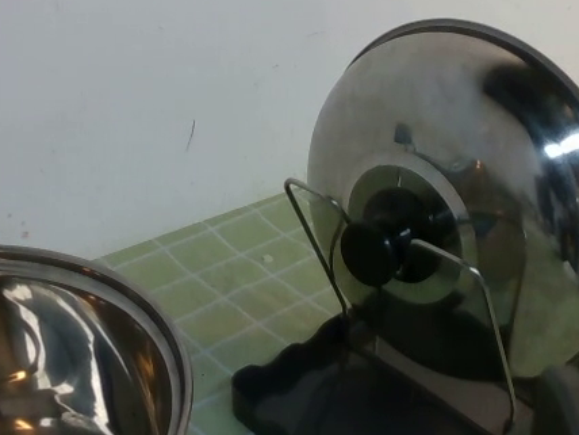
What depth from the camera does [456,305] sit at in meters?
0.450

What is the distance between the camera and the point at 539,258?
1.337ft

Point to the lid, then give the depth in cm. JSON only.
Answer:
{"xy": [526, 153], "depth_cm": 39.8}

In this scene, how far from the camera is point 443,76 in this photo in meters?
0.417

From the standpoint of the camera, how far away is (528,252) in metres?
0.409

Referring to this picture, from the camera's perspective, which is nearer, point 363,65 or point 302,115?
point 363,65

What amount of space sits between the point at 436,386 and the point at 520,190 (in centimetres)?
17.4

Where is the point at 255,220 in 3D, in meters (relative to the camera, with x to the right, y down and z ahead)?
(-0.030, 0.002, 0.711)

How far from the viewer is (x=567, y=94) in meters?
0.397

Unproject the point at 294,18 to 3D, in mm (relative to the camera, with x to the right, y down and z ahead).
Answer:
(4, -158, 647)

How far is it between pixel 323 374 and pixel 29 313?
0.639 ft

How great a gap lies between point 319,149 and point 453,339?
0.134 m

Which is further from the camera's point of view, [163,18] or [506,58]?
[163,18]

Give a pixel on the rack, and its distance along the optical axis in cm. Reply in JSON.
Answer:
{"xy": [322, 409], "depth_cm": 50.3}

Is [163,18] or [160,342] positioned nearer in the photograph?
[160,342]

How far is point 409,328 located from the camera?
1.602 feet

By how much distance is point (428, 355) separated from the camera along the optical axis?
0.491 m

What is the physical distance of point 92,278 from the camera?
16.76 inches

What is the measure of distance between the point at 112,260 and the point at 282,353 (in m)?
0.182
